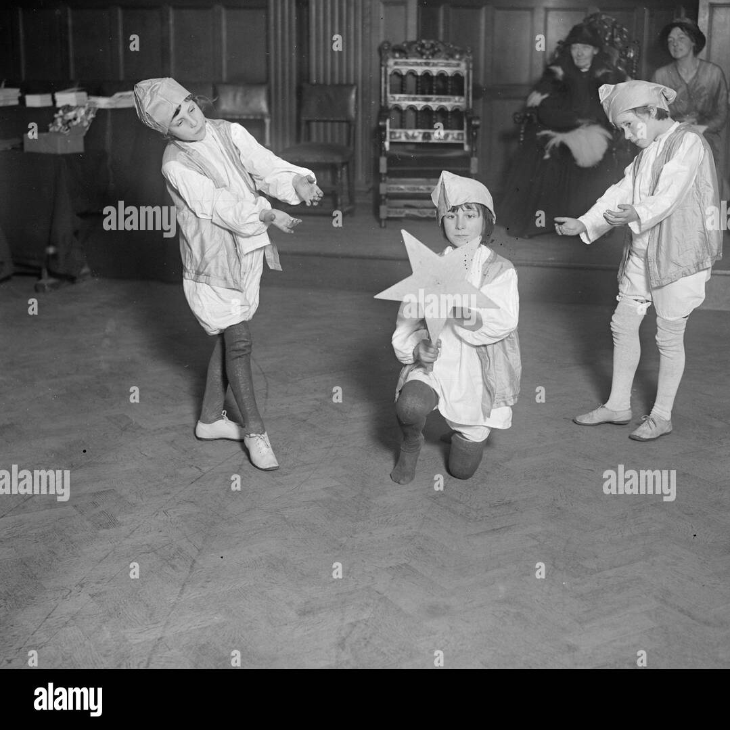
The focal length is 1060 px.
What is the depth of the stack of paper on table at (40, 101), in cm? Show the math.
Endpoints: (24, 101), (52, 100)
Real size ≈ 18.4 cm
Size in pixels = √((52 − 24)² + (101 − 100)²) = 28 px
Depth = focal length × real size / size in pixels = 1060 × 18.4 / 28 = 696.6 cm
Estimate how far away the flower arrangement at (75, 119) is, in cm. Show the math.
Endpoints: (48, 130), (97, 108)
Real size ≈ 31.7 cm
Size in pixels = √((97 − 48)² + (130 − 108)²) = 54 px
Depth = focal length × real size / size in pixels = 1060 × 31.7 / 54 = 622.3 cm
